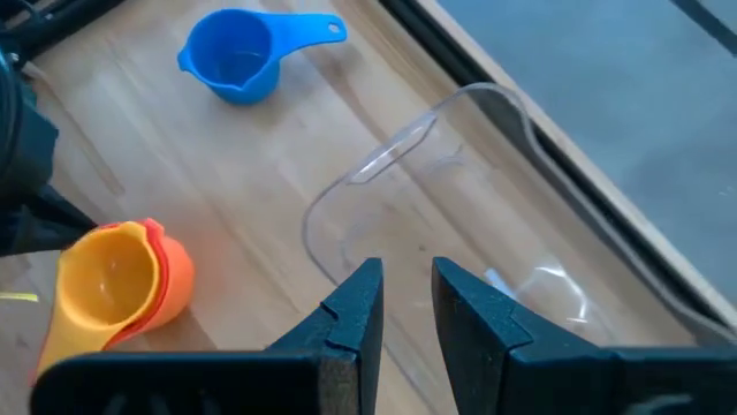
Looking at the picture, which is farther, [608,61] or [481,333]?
[608,61]

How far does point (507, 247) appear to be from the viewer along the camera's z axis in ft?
1.08

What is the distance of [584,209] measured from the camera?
0.33m

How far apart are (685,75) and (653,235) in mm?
1350

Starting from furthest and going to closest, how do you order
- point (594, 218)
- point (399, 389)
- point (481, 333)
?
point (594, 218) → point (399, 389) → point (481, 333)

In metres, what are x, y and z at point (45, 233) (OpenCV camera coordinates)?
(-0.228, 0.017, 0.256)

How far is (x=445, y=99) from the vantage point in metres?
0.36

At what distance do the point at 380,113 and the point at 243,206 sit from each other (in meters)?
0.15

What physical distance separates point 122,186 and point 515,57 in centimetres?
128.6

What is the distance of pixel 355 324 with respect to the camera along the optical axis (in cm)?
6.6

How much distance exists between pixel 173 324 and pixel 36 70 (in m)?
0.28

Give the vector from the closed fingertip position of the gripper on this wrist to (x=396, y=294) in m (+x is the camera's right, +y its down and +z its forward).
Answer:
(0.008, 0.055, 0.214)

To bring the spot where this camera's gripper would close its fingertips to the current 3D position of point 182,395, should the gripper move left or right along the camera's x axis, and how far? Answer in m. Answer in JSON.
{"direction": "left", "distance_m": 0.029}

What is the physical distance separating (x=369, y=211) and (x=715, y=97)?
1528 mm

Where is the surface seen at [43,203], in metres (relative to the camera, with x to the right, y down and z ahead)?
(-0.234, -0.004, 0.260)

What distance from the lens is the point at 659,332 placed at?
12.43 inches

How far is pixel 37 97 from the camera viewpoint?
1.181 ft

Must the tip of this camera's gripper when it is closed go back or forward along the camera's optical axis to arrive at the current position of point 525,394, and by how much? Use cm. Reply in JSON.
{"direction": "back", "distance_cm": 5.5}

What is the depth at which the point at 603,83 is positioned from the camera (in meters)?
1.27

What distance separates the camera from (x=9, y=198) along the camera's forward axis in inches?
9.18

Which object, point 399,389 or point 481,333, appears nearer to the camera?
point 481,333

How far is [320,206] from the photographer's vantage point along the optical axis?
0.34m

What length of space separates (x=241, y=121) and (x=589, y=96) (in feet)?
4.18

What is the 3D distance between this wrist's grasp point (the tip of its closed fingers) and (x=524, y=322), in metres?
0.04

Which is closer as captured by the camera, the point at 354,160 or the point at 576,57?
the point at 354,160

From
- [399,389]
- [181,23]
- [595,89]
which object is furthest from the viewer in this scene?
[595,89]

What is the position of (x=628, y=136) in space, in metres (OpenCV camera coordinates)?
(0.833, -0.240, 1.225)
